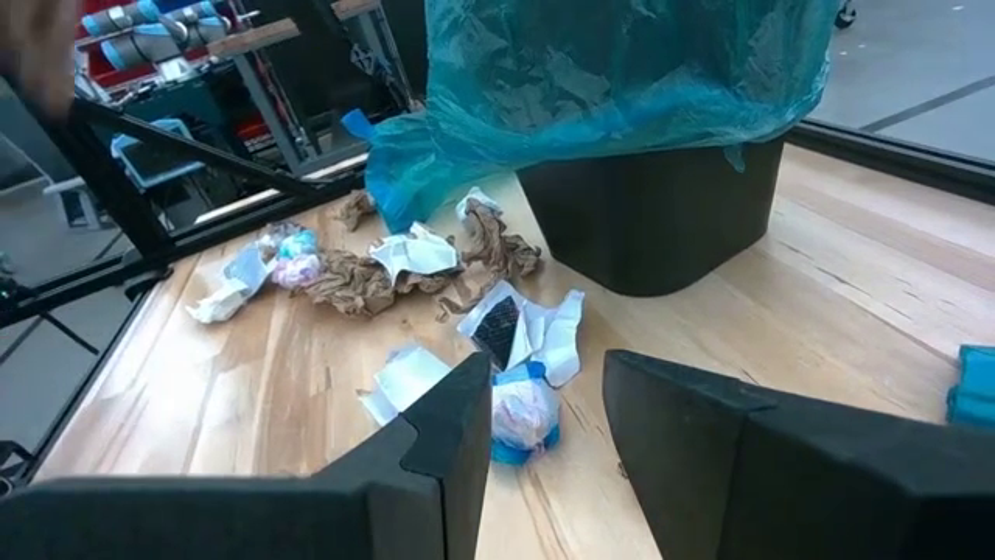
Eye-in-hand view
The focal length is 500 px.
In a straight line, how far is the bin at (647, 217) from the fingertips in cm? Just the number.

22.9

